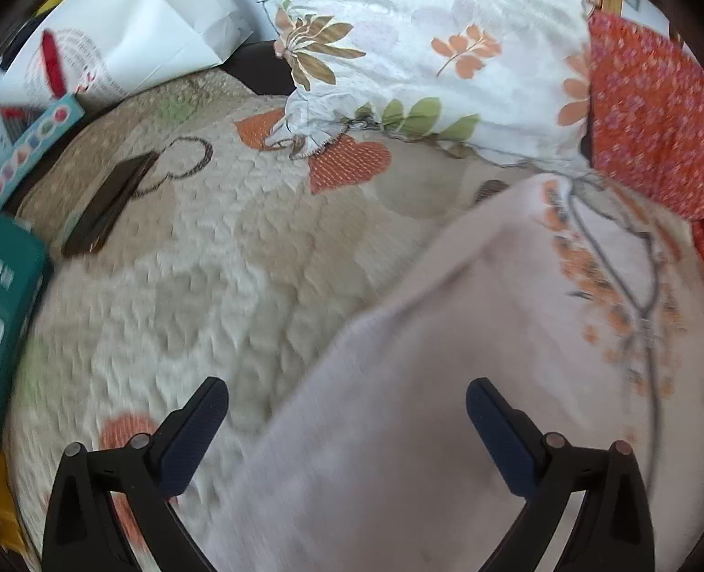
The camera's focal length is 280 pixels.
Which of these is closer to the viewer: the bed at column 222, row 284 or the pale sweater at column 443, row 426? Return JSON. -> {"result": "pale sweater"}
Does point column 468, row 178 or point column 254, row 342 sit farther from the camera? Return JSON. -> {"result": "point column 468, row 178"}
How far does point column 300, row 493 lie from the point of view of this shot, in centimeters? Return JSON. -> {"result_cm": 11.9}
Can you tell how far point column 197, row 302 is from the camera, in centimeters? Return JSON. -> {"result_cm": 17.5}
does point column 127, row 413 sit further than 8 centimeters away from the lens
Return JSON. -> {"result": true}
I'm trying to tell which is farther from the camera, point column 210, row 156 or point column 515, row 281. Return JSON. -> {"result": "point column 210, row 156"}
Tell me the distance between the pale sweater at column 443, row 426 and the bed at column 222, row 284. [centimeters] Return JSON. -> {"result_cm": 17.1}
